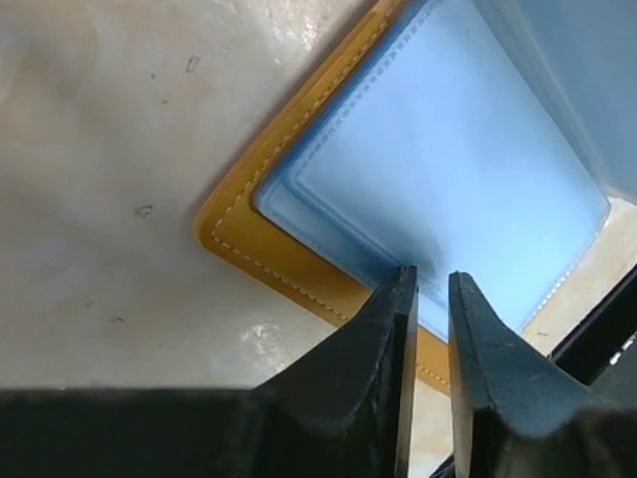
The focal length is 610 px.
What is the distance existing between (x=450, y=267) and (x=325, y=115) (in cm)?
5.3

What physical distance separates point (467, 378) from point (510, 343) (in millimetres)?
11

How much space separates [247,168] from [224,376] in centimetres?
5.0

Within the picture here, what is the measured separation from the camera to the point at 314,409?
7.2 centimetres

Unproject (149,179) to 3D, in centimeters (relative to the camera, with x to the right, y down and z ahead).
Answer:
(-3.0, -1.1, 11.9)

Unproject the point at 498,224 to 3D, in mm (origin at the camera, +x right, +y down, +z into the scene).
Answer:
(47, -4, 155)

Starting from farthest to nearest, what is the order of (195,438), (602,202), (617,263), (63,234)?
(617,263) → (602,202) → (63,234) → (195,438)

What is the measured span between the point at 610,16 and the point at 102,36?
0.295 feet

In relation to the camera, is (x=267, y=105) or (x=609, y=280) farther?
(x=609, y=280)

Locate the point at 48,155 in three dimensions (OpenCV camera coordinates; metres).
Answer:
(-0.044, -0.014, 0.110)

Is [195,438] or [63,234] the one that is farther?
[63,234]

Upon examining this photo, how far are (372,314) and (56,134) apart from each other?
61 millimetres

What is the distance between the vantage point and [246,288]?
0.138m

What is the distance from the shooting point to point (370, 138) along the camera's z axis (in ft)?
0.424

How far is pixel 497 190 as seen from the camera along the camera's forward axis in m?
0.150

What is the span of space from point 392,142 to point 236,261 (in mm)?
41

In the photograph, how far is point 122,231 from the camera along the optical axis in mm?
121

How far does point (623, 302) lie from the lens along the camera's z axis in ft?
0.759

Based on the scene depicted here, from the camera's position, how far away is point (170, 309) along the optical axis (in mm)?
132

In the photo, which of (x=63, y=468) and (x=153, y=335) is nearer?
(x=63, y=468)

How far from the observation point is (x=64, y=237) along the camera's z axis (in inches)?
4.59

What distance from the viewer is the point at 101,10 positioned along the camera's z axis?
10.4cm

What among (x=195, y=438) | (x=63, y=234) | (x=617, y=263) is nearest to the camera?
(x=195, y=438)
